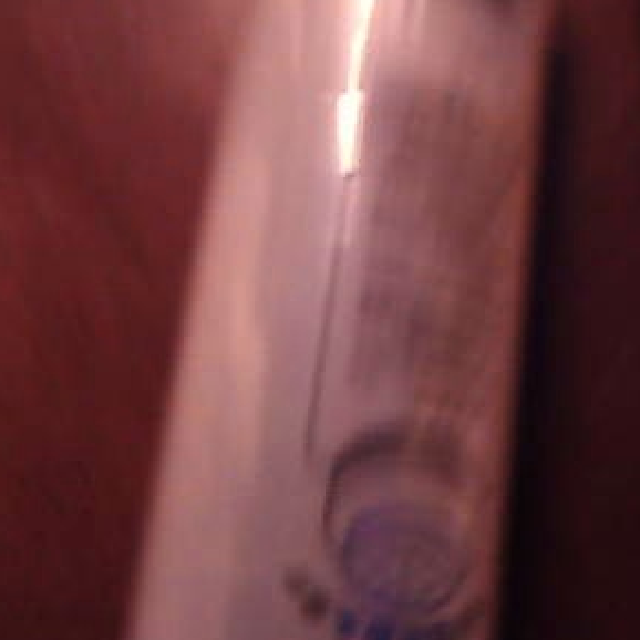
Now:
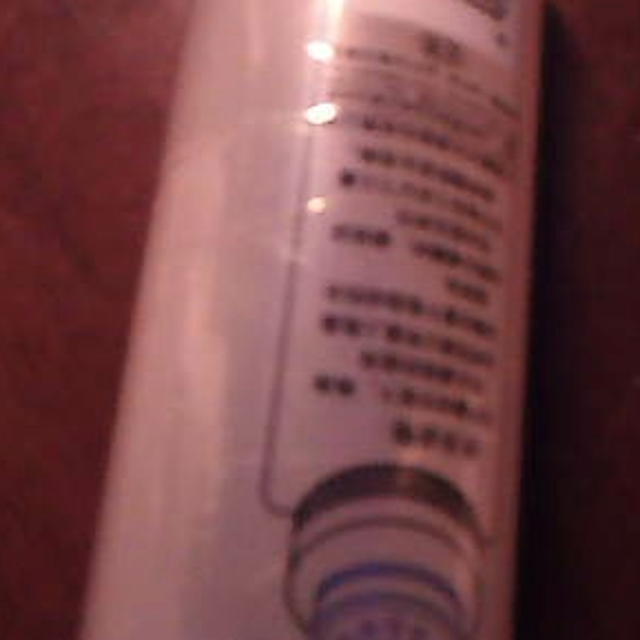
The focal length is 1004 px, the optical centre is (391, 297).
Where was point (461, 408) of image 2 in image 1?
[471, 377]
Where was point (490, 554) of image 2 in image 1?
[488, 503]
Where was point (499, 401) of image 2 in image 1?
[501, 373]
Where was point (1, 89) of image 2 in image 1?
[53, 91]
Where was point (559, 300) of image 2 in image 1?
[552, 283]
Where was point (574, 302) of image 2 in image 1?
[565, 285]
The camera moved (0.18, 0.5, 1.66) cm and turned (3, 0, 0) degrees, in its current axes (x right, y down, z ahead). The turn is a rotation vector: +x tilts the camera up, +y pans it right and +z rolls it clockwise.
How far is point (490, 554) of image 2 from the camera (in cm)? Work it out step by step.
Same point in image 1: (488, 503)
Lens distortion: small
With the camera's turn undone = (488, 503) rotated by (-3, 0, 0) degrees = (489, 558)
Shift in y = 558 − 554 = 4 px, too small to triangulate
Depth by eye ≈ 8.3 cm
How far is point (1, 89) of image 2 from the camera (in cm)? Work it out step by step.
Same point in image 1: (53, 91)
Lens distortion: small
With the camera's turn undone = (53, 91) rotated by (-3, 0, 0) degrees = (56, 145)
Shift in y = 145 − 89 = 56 px
Pixels from centre = 145 − 297 = -152 px
Depth = (focal length × move down − pixels from centre × move ahead) / shift = (1004 × 0.5 − (-152) × 1.66) / 56 = (502 − (-252.32)) / 56 = 754.32 / 56 = 13.5 cm
